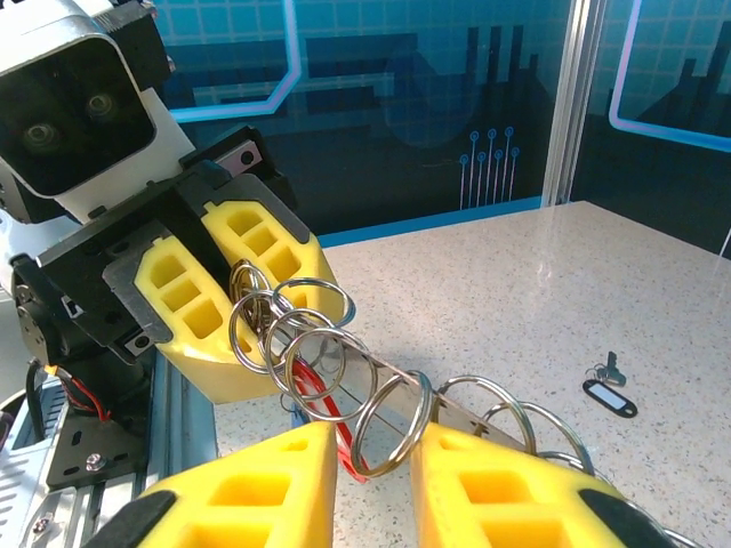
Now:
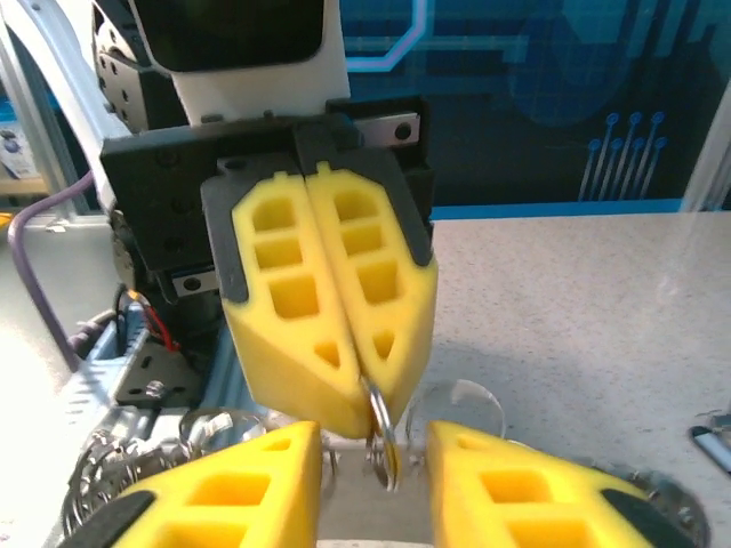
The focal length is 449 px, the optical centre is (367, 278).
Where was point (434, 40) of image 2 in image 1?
[311, 82]
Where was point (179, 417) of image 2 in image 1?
[129, 484]
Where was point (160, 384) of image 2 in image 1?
[98, 456]
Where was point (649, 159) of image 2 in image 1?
[509, 166]
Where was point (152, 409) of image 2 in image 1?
[93, 485]
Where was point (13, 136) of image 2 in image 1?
out of view
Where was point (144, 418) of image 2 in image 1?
[88, 496]
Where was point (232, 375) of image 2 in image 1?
[172, 427]
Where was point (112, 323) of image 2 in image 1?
[25, 407]
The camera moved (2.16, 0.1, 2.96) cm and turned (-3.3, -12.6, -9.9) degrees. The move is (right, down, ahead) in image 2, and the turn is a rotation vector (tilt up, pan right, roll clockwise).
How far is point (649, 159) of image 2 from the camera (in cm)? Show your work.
Same point in image 1: (509, 166)
Lens distortion: small
With the camera's turn undone = (509, 166) rotated by (3.3, 12.6, 9.9) degrees = (653, 163)
Disparity in x = 653 - 649 = 4 px, too small to triangulate
Estimated depth ≈ 72.5 cm
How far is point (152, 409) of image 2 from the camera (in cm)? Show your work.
Same point in image 1: (93, 485)
Lens distortion: small
With the camera's turn undone = (93, 485) rotated by (3.3, 12.6, 9.9) degrees = (193, 399)
Disparity in x = 193 - 152 = 41 px
Pixels from centre = 193 - 367 = -174 px
Depth = (focal length * move right - pixels from centre * move ahead) / disparity = (449 * 2.16 - (-174) * 2.96) / 41 = (969.84 - (-515.04)) / 41 = 1484.88 / 41 = 36.2 cm
